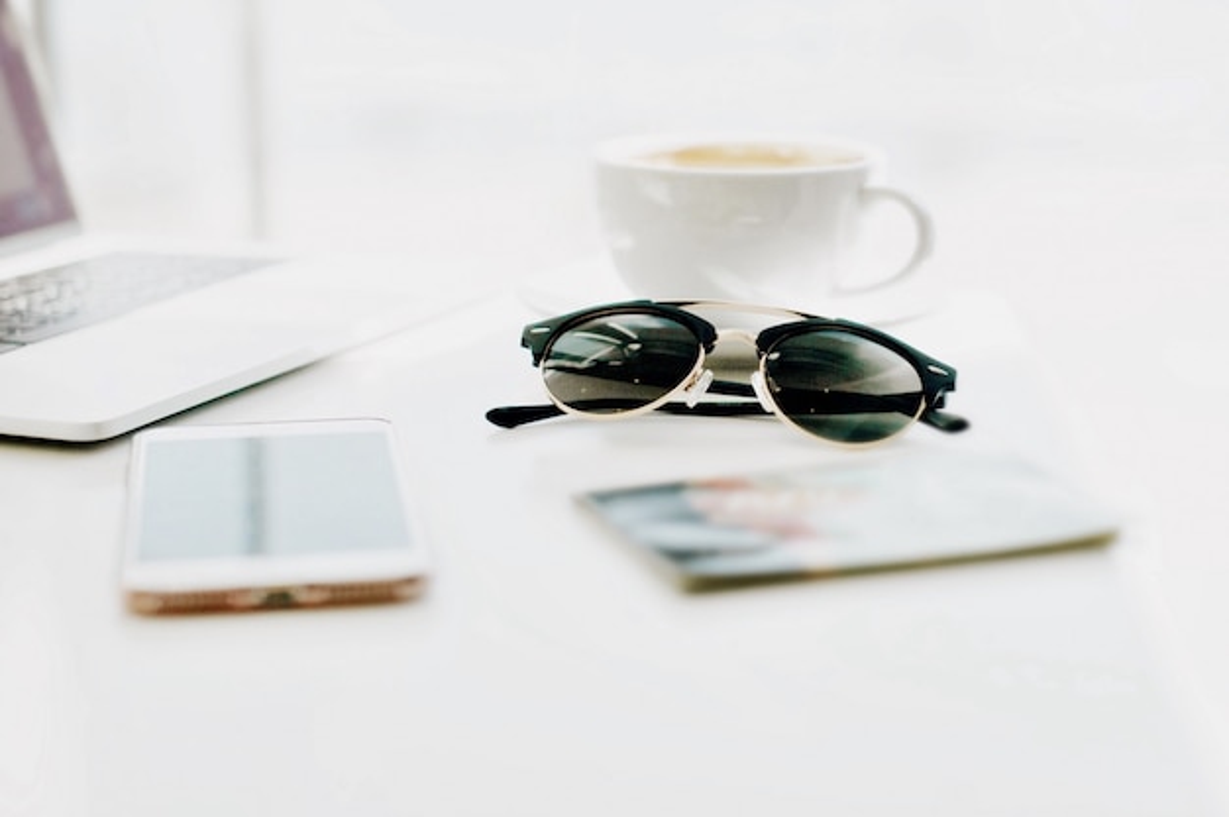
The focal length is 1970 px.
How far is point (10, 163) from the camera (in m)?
0.823
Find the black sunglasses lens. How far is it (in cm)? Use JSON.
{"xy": [619, 362], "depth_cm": 60.9}
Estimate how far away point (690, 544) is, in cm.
50.3
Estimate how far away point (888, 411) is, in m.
0.588
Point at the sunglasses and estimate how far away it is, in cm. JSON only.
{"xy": [692, 364], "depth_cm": 60.8}
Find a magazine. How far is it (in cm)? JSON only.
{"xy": [854, 515], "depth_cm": 52.3}
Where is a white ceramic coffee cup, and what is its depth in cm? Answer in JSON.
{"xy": [745, 217], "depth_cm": 67.5}
